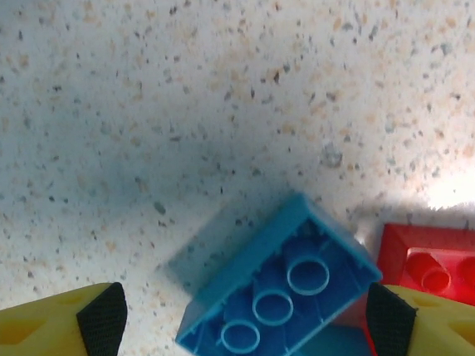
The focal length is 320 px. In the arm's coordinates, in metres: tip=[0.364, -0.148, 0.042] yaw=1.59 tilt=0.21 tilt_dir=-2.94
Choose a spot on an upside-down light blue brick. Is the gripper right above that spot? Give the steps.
Upside-down light blue brick: at (279, 295)
Spot straight below the gripper: (247, 280)
Gap right in the picture: about 0.011 m
Gap up in the picture: about -0.006 m
Picture right, in the arm's axes = (cos(yaw), sin(yaw)) = (cos(1.59), sin(1.59)) = (-0.019, 1.000)
Picture up, in the arm's axes = (-sin(yaw), cos(yaw)) = (-1.000, -0.019)
Move = gap right * picture right + gap up * picture up = 0.011 * (-0.019, 1.000) + (-0.006) * (-1.000, -0.019) = (0.006, 0.011) m
New position = tip + move = (0.364, -0.148) + (0.006, 0.011) = (0.370, -0.137) m
Length of the move = sqrt(0.006^2 + 0.011^2) = 0.013 m
Lined up (within 0.02 m)? 0.013 < 0.02, so yes
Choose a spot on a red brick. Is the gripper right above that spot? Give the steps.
Red brick: at (445, 265)
Spot straight below the gripper: (247, 280)
Gap right in the picture: about 0.061 m
Gap up in the picture: about 0.007 m
Picture right, in the arm's axes = (cos(yaw), sin(yaw)) = (cos(1.59), sin(1.59)) = (-0.019, 1.000)
Picture up, in the arm's axes = (-sin(yaw), cos(yaw)) = (-1.000, -0.019)
Move = gap right * picture right + gap up * picture up = 0.061 * (-0.019, 1.000) + 0.007 * (-1.000, -0.019) = (-0.008, 0.061) m
New position = tip + move = (0.364, -0.148) + (-0.008, 0.061) = (0.356, -0.087) m
Length of the move = sqrt((-0.008)^2 + 0.061^2) = 0.062 m
Lined up (within 0.02 m)? 0.062 >= 0.02, so no
